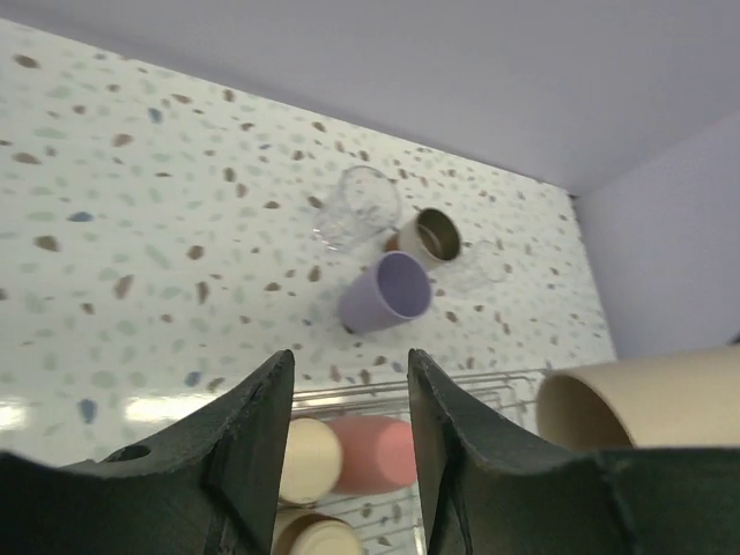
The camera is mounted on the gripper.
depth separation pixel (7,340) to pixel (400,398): 18.9 cm
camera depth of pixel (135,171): 47.8 cm
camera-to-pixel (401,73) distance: 61.3 cm
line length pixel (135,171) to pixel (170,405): 24.9 cm
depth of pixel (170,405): 41.9 cm
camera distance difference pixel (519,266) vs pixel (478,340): 11.8 cm
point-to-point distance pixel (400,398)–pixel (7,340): 39.7 cm
